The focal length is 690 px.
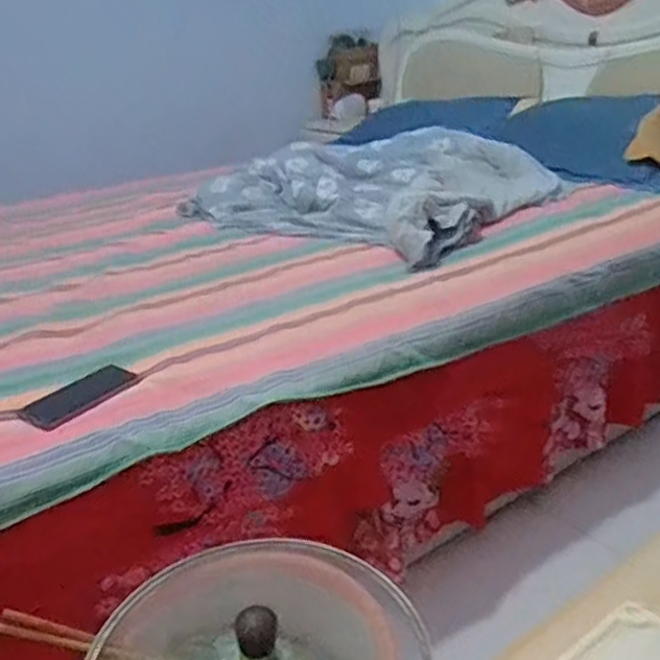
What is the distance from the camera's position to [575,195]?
5.817 feet

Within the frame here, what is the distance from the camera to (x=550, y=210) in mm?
1683

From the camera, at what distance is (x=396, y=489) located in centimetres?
118.4

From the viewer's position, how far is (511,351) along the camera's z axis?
1274 mm

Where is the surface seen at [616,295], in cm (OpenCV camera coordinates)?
(57.9, -7.1, 139.4)

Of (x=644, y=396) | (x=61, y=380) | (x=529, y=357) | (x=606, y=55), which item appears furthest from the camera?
(x=606, y=55)

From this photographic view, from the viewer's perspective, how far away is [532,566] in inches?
53.55

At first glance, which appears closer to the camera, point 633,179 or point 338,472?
point 338,472

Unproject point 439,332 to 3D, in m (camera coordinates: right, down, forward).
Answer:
(0.181, 0.004, 1.145)

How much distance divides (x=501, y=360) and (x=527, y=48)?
181.2 cm

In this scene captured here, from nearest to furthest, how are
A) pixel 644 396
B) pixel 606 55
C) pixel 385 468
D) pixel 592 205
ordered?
pixel 385 468 → pixel 644 396 → pixel 592 205 → pixel 606 55

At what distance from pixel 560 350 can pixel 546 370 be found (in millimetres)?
48

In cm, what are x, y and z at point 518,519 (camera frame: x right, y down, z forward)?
(38.5, 38.7, 140.8)

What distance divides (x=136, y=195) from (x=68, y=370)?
1.487 meters

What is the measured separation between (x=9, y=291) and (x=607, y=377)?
1241mm

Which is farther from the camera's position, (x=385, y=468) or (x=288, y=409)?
(x=385, y=468)

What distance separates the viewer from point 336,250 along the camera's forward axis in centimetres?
147.7

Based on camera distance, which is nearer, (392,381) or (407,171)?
(392,381)

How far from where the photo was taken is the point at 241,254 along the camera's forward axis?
1535 mm

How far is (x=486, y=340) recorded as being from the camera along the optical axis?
1.228 m

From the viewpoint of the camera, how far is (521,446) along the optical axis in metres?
1.362

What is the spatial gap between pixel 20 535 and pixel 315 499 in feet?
1.392

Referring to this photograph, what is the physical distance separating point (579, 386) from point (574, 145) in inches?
37.00
